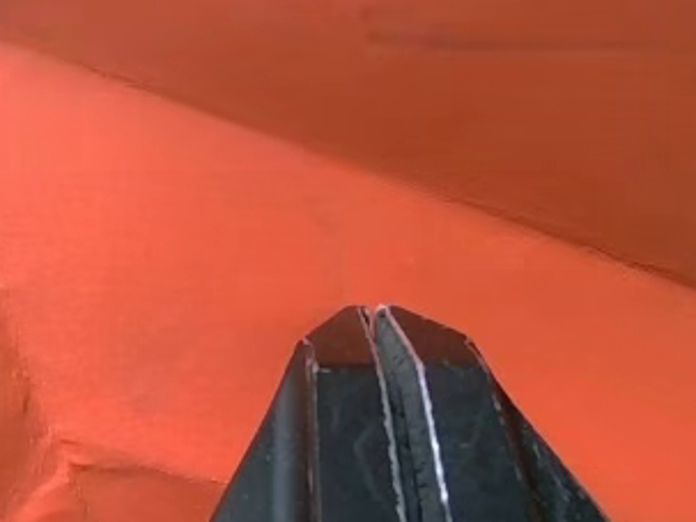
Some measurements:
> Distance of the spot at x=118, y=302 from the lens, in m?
I'd say 0.100 m.
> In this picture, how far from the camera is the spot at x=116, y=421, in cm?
About 9.2 cm.
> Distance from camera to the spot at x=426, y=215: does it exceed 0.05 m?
Yep.
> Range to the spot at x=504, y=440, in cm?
The camera is 6.9 cm from the spot at x=504, y=440.
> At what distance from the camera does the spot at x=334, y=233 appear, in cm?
Somewhere near 11.2 cm.
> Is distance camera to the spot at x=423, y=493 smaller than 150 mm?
Yep.
